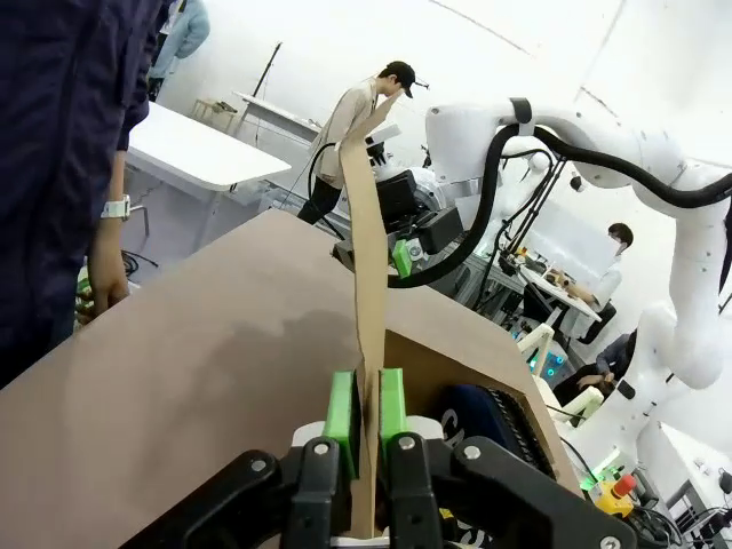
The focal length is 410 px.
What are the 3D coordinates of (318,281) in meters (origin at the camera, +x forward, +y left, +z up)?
(0.628, 0.073, -0.002)

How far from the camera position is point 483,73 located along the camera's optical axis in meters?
3.42

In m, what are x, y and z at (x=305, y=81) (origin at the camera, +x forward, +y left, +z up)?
(3.590, 0.575, 1.872)

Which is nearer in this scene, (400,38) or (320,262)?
(320,262)

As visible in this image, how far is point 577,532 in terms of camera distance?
2.78 inches

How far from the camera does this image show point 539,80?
336.7 centimetres

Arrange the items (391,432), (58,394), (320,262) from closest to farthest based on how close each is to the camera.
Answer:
1. (391,432)
2. (58,394)
3. (320,262)

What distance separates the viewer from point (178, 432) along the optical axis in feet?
0.89

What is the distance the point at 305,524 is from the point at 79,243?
1.220 ft

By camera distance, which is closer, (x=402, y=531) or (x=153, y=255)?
(x=402, y=531)

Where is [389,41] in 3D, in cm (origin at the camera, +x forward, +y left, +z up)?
(341.1, -20.7, 220.7)

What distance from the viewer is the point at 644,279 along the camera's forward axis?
9.149 feet

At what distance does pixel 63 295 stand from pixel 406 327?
0.48 m

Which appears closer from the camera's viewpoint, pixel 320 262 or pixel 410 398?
pixel 410 398

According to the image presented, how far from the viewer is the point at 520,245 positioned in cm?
273.1

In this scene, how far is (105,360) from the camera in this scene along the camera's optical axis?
0.934ft

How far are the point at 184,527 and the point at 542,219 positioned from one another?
108.96 inches

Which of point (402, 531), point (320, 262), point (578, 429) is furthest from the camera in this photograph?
point (578, 429)

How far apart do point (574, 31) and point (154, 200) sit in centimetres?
387.0

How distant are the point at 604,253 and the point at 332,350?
2224 millimetres

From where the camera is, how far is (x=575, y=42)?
313.6cm

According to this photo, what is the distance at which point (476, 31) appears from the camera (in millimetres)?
3281

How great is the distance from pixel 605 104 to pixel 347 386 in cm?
431.2
